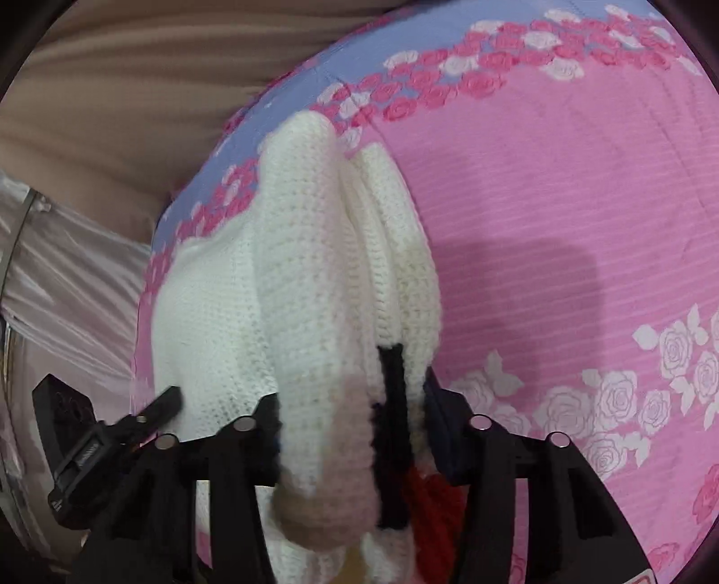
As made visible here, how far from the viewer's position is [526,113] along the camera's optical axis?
124mm

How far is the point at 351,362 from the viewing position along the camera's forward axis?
3.33 inches

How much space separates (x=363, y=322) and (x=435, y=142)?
14.1cm

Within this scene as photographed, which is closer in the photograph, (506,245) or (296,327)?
(296,327)

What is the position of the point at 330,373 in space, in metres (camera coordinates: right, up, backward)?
(-0.009, -0.023, -0.082)

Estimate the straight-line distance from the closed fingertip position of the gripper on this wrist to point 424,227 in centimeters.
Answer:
8.9

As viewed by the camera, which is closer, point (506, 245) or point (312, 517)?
point (312, 517)

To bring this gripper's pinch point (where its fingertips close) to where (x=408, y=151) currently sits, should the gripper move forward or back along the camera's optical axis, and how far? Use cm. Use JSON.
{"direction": "forward", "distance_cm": 4.2}

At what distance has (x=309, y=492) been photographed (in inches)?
2.69

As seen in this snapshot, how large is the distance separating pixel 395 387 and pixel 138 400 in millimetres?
655

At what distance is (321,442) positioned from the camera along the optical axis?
2.92 inches

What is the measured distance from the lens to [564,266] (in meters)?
0.10

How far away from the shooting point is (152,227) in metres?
0.56

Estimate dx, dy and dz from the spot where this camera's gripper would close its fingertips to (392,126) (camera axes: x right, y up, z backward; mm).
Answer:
(25, 173, -56)

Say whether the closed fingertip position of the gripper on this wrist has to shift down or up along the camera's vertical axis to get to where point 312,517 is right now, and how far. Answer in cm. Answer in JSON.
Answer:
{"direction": "down", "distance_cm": 3.3}

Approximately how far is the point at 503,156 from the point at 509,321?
0.10 meters

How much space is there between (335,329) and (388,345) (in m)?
0.03

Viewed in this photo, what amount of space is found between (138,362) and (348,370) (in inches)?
26.11

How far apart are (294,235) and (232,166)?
36.2 centimetres

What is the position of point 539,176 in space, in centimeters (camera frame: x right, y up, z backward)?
(9.9, 6.8, -11.7)

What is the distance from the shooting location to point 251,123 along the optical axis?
369 millimetres

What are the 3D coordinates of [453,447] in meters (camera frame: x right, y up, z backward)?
(0.027, -0.043, -0.068)

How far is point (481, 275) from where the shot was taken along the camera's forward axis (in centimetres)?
12.8

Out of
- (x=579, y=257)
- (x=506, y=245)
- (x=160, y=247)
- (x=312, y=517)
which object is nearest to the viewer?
(x=312, y=517)

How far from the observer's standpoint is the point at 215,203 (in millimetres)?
351

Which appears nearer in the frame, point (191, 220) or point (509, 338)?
point (509, 338)

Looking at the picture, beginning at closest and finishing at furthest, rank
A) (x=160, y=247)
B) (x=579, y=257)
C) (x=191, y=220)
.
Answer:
(x=579, y=257), (x=191, y=220), (x=160, y=247)
